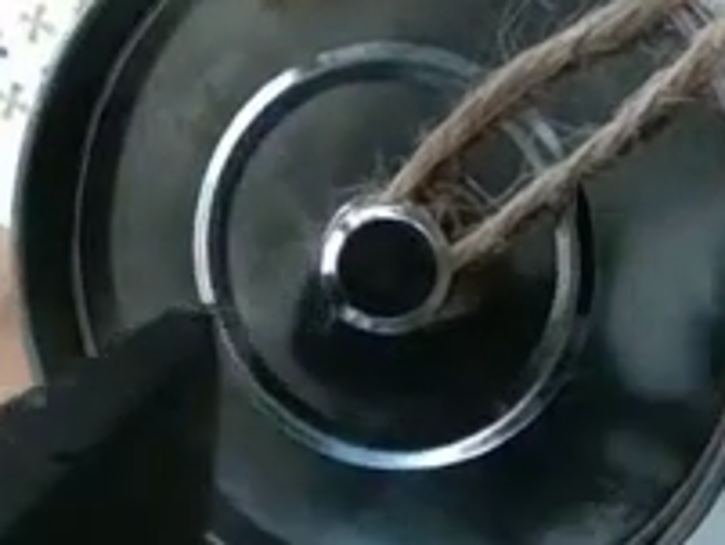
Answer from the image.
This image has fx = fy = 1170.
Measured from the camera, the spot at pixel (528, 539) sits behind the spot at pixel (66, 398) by 2.5 cm.
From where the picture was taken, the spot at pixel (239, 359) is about 11.6 cm away.
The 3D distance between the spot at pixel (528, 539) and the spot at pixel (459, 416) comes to 1.3 cm.
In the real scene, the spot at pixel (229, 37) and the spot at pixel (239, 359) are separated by 3.1 cm, point to point.
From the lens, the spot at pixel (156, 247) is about 12.0 cm away.
